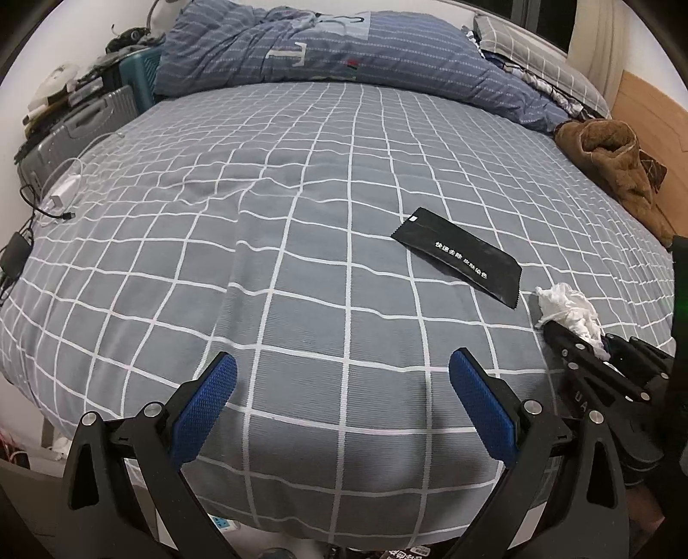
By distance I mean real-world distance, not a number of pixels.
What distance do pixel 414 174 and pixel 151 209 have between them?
292mm

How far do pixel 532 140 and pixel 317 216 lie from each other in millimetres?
741

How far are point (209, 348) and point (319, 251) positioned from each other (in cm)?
10.1

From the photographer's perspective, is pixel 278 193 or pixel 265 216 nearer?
pixel 265 216

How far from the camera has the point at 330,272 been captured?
7.06 inches

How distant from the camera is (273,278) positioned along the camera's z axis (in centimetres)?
16.8

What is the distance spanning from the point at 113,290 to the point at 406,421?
0.23m

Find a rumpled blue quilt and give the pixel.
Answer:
[344, 48]

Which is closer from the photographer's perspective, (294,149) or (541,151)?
(294,149)

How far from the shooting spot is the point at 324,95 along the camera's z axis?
0.54 metres

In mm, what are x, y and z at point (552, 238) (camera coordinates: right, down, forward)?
(246, -51, 232)

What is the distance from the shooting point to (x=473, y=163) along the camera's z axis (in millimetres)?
324

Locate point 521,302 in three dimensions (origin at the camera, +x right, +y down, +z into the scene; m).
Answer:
(0.144, 0.016, 0.175)

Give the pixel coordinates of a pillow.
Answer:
[536, 56]

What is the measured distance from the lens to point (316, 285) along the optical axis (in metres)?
0.17

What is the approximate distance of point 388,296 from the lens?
0.574 feet

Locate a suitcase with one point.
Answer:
[82, 125]

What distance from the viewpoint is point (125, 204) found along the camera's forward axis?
0.22 meters

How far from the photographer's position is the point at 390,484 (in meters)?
0.11

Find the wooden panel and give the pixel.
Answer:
[654,108]
